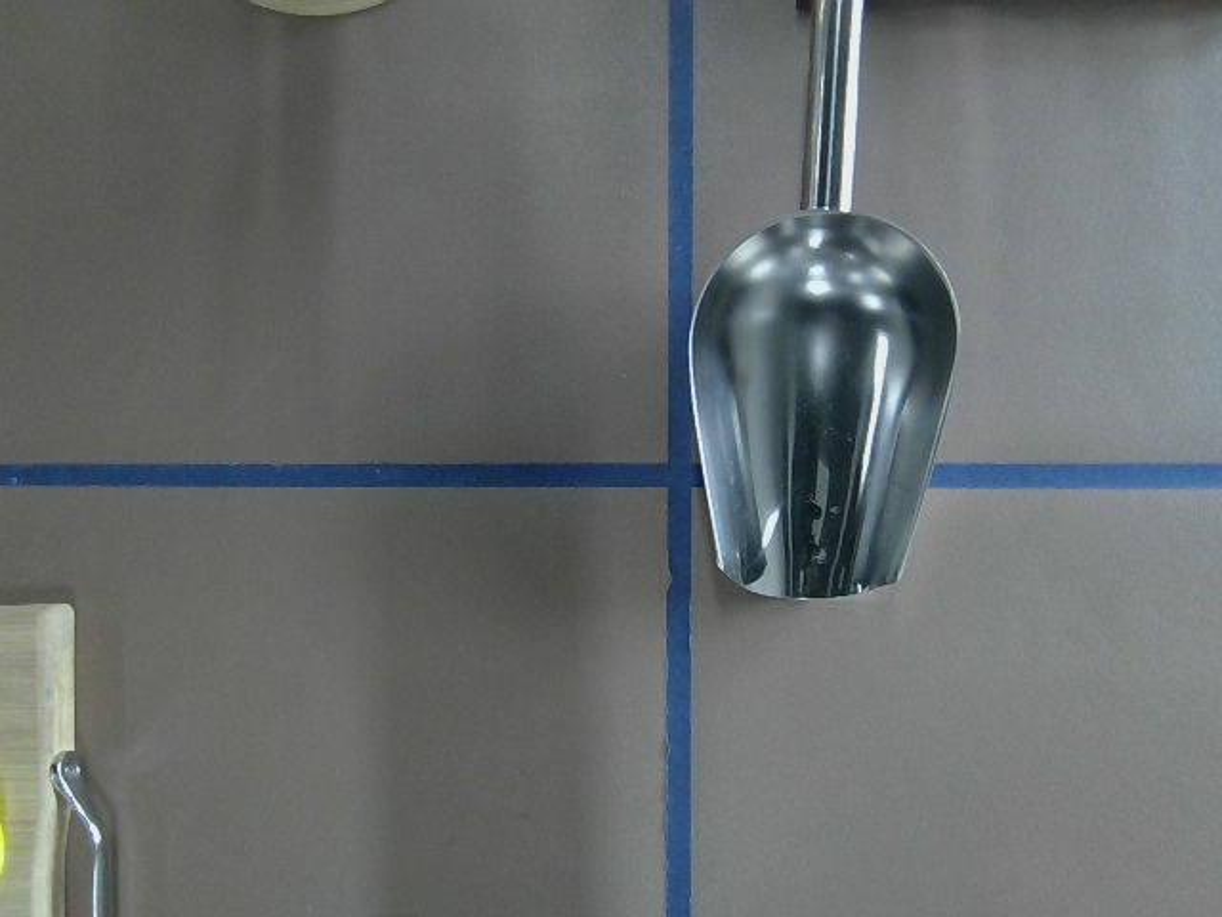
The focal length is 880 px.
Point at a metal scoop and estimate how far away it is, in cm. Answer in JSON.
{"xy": [825, 325], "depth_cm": 32.3}
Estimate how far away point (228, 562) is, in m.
0.38
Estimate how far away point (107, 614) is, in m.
0.38
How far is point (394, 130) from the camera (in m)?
0.38
